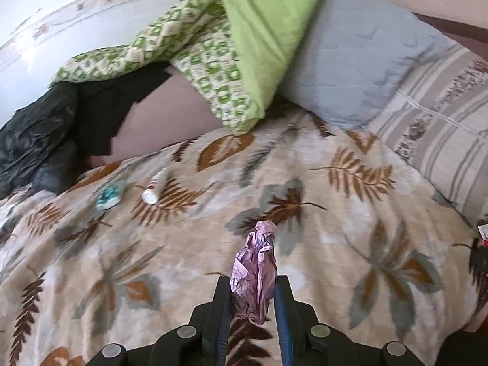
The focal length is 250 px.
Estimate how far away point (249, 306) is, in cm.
10.7
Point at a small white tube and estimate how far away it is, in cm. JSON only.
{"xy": [155, 190], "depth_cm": 42.0}
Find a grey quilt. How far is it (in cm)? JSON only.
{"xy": [355, 55], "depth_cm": 43.6}
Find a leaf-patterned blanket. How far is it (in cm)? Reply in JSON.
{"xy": [173, 257], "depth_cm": 33.2}
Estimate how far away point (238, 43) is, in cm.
43.9
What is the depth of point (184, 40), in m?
0.55
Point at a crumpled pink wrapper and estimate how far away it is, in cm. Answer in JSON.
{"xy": [256, 269], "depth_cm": 10.7}
